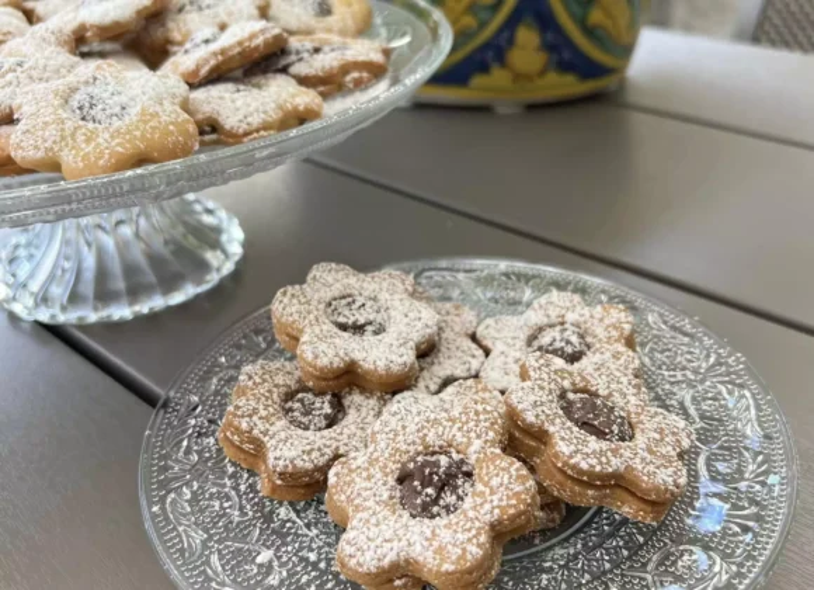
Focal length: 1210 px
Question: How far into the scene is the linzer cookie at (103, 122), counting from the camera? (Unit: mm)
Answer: It's 385 millimeters away.

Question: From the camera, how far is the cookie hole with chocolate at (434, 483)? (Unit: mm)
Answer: Its depth is about 316 millimeters.

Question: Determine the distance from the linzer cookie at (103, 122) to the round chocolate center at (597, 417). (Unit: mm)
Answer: Roughly 180 millimeters in a straight line.

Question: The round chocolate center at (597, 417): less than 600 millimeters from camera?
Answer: yes

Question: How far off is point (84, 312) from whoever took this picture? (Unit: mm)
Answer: It's about 437 millimeters away.

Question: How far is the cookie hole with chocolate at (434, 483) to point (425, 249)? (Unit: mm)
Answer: roughly 174 millimeters

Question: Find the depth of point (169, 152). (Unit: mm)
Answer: The depth is 375 millimeters.

